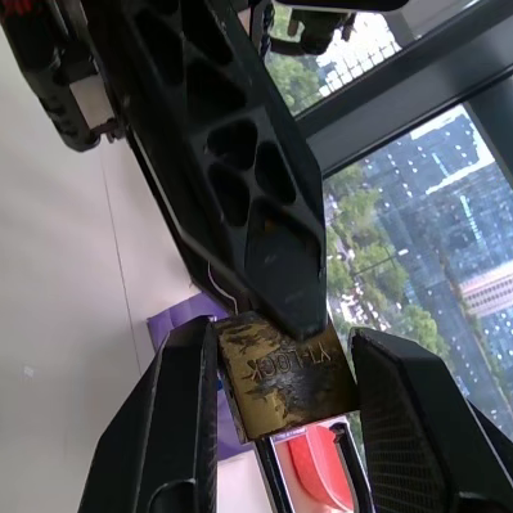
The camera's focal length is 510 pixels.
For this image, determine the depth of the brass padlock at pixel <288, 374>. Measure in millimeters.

96 mm

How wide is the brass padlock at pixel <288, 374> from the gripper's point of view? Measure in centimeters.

2.4 cm

